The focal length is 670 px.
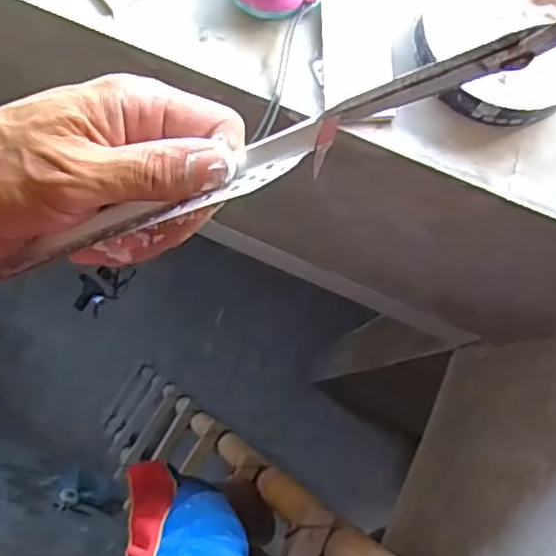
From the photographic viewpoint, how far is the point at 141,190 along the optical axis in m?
0.236

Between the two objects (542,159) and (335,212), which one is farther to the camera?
(335,212)

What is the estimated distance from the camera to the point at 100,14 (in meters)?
0.561

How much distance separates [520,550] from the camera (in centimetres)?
70.2

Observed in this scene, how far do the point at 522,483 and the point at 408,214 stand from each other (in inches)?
13.34

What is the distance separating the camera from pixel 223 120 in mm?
252

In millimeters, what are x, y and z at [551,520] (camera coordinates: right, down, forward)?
(260, 231, 664)

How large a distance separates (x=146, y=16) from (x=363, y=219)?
1.040 ft

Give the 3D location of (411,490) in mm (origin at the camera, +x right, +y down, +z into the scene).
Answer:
(218, 348, 1129)

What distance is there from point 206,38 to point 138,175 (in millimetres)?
370

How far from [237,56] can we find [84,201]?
1.198ft

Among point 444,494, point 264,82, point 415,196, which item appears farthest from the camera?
point 444,494

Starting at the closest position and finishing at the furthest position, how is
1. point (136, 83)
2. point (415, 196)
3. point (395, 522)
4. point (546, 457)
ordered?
point (136, 83), point (415, 196), point (546, 457), point (395, 522)

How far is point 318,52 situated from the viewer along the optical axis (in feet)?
1.848

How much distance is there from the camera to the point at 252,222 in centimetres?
100.1

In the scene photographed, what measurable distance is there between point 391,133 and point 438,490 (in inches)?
25.87

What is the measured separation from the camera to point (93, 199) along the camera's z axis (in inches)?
9.24

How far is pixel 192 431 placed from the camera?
2.245m

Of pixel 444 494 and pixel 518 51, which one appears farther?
pixel 444 494

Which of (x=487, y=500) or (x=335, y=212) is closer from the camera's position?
(x=335, y=212)

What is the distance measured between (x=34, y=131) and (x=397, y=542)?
1001 mm

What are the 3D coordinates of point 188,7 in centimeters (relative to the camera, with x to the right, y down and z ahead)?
(-7.8, -23.5, 56.8)

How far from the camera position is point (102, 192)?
23.3 centimetres
